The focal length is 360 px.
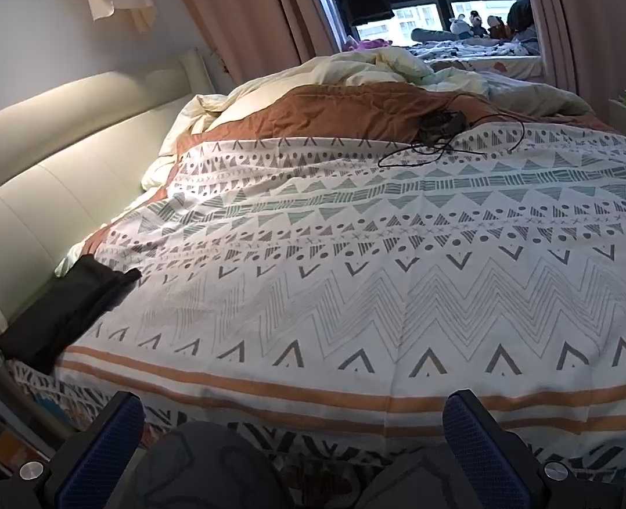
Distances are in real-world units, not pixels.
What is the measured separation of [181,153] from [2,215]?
2.419ft

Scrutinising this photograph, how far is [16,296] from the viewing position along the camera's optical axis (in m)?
0.84

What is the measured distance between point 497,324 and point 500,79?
4.402 ft

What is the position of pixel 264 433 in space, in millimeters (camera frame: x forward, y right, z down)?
(409, -60, 225)

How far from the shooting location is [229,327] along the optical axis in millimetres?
509

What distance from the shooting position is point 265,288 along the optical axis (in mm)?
577

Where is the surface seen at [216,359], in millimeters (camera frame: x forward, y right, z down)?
(445, -127, 138)

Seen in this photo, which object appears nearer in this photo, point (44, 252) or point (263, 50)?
point (44, 252)

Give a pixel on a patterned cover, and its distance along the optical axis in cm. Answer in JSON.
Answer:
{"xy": [403, 270], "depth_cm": 52.0}

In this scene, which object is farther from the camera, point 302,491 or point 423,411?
point 302,491

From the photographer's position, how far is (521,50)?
1.66 metres

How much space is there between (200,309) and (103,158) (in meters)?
1.07

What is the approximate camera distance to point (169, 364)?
1.519 ft

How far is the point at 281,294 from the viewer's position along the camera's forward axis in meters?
0.55

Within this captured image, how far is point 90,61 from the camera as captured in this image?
1.33m

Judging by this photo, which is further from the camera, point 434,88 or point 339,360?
point 434,88

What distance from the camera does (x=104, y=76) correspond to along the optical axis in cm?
131.1

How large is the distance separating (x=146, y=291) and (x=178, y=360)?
0.994ft
